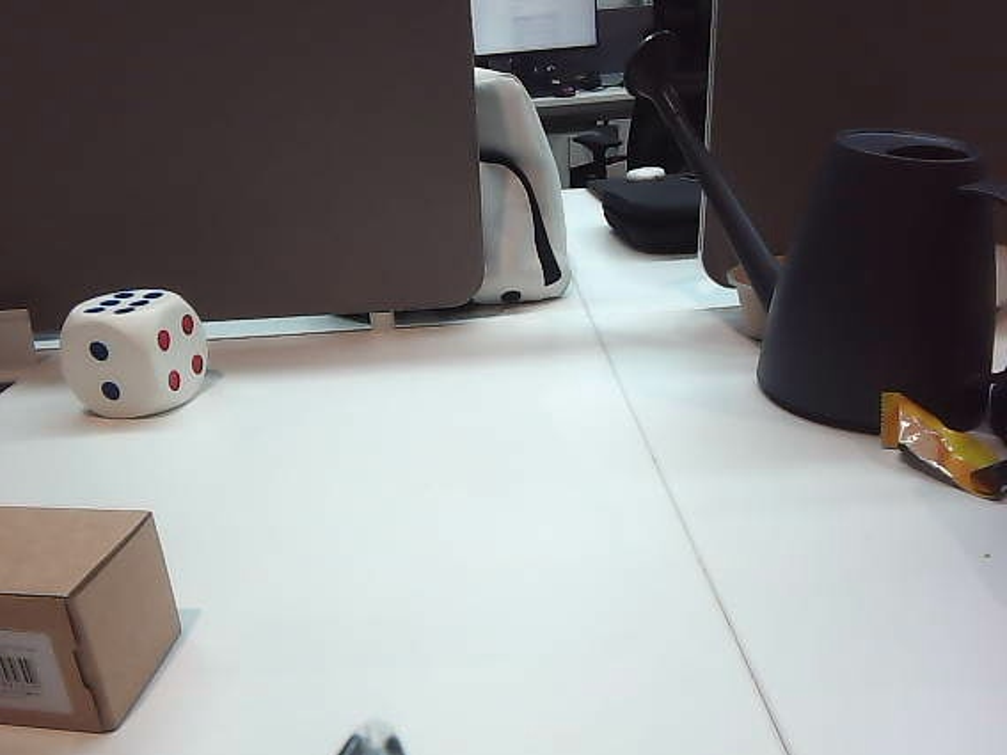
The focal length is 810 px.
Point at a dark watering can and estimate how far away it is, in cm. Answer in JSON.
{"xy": [878, 302], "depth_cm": 49.6}
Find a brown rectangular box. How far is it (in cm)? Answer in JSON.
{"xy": [18, 613], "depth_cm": 31.1}
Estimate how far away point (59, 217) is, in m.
0.721
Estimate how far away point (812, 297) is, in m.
0.529
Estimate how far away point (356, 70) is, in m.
0.659
